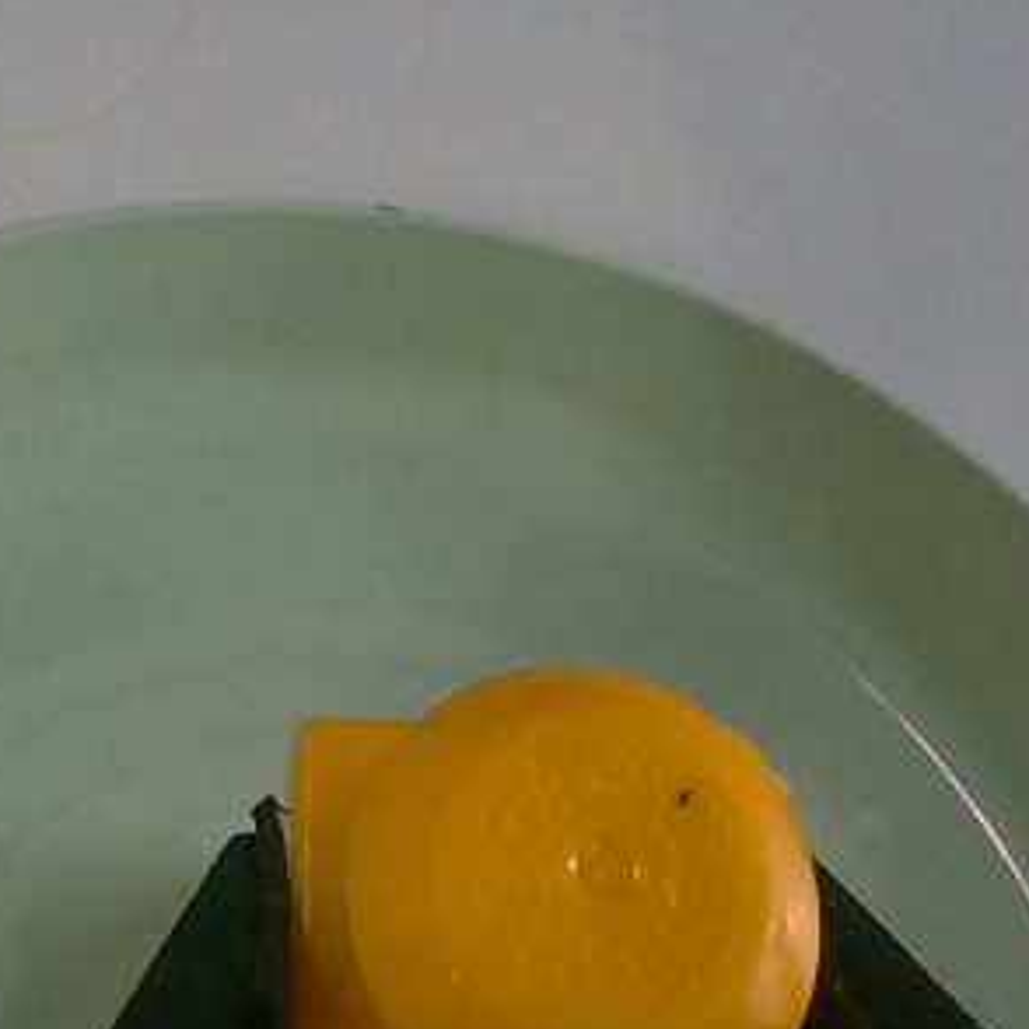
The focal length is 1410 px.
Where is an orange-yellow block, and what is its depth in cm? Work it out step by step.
Position in the image: (554, 876)
Edge pixels: (292, 1025), (796, 1025)
Size in the image = 796 - 292 = 504 px
Real size ~ 2.8 cm
Depth = focal length * real size / size in the image = 1410 * 2.8 / 504 = 7.8 cm
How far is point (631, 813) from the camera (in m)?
0.074
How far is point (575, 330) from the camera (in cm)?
14.6
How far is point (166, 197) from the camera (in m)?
0.165
